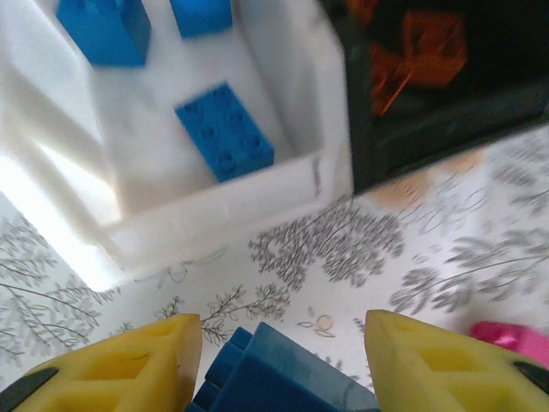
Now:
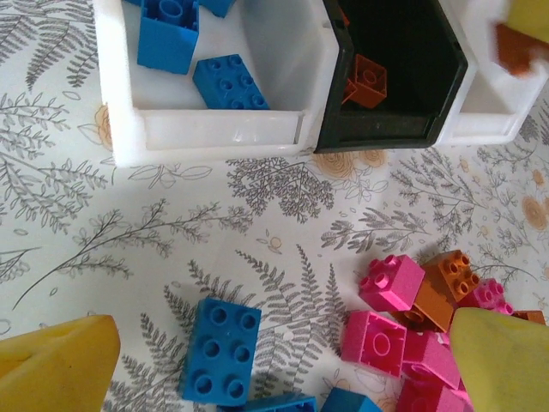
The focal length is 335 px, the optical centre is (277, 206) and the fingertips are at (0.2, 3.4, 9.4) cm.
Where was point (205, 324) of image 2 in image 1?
out of view
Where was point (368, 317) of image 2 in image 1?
out of view
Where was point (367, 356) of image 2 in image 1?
out of view
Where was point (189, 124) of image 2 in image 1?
[161, 226]
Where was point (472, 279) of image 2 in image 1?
out of view
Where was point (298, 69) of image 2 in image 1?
[299, 90]
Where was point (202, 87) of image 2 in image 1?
[195, 140]
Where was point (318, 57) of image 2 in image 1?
[313, 77]
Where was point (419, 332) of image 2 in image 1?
out of view
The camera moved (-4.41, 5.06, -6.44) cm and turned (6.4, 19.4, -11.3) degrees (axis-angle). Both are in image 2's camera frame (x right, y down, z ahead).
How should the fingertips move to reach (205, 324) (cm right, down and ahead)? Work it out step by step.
Match in image 1: out of view, so can't triangulate
Estimated depth ≈ 16.8 cm
Right of the camera = (x - centre x) * depth / focal length = (205 - 277) * 16.8 / 335 = -3.6 cm
Down from the camera = (y - centre y) * depth / focal length = (324 - 206) * 16.8 / 335 = 5.9 cm
From the fingertips = (right, down, depth) - fingertips = (-3.6, 5.9, 16.8) - (0.2, 3.4, 9.4) = (-3.8, 2.5, 7.4) cm
If I closed now, would that point be between the fingertips? no
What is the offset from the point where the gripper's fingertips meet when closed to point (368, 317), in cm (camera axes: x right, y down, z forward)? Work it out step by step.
Match in image 1: out of view, so can't triangulate
Estimated depth ≈ 20.4 cm
Right of the camera = (x - centre x) * depth / focal length = (368 - 277) * 20.4 / 335 = 5.5 cm
Down from the camera = (y - centre y) * depth / focal length = (317 - 206) * 20.4 / 335 = 6.8 cm
From the fingertips = (right, down, depth) - fingertips = (5.5, 6.8, 20.4) - (0.2, 3.4, 9.4) = (5.3, 3.4, 11.0) cm
If I closed now, would that point be between the fingertips? no
